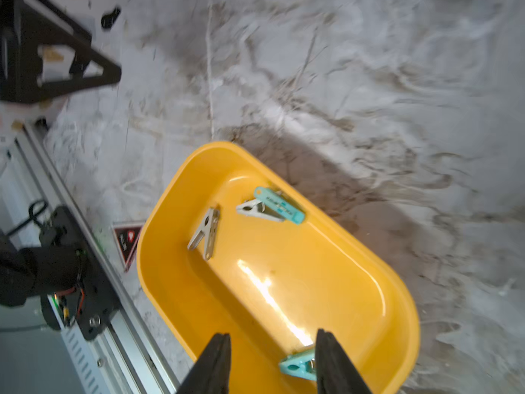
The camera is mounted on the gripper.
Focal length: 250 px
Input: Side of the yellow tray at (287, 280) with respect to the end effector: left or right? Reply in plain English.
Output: Horizontally, the yellow tray is offset from the gripper to the right.
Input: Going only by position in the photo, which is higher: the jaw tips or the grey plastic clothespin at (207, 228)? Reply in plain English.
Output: In the photo, the grey plastic clothespin at (207, 228) appears higher than the jaw tips.
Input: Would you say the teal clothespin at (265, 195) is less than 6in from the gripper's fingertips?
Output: No.
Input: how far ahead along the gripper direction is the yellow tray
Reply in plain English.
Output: Along the gripper's pointing direction, the yellow tray lies ahead of the fingertips by 6in.
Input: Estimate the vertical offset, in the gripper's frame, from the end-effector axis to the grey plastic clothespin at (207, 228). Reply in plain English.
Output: The gripper's vertical error to the grey plastic clothespin at (207, 228), expressed in its own frame, is 3in down.
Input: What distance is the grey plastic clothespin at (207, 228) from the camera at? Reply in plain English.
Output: The grey plastic clothespin at (207, 228) sits 12in from the camera.
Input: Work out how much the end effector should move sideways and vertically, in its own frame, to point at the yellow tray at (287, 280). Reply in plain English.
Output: Aligning the claw with the yellow tray at (287, 280) in gripper coordinates takes 1in to the right and 4in down.
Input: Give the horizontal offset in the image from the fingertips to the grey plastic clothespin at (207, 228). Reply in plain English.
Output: With respect to the gripper tips, the lateral displacement of the grey plastic clothespin at (207, 228) is 3in to the left.
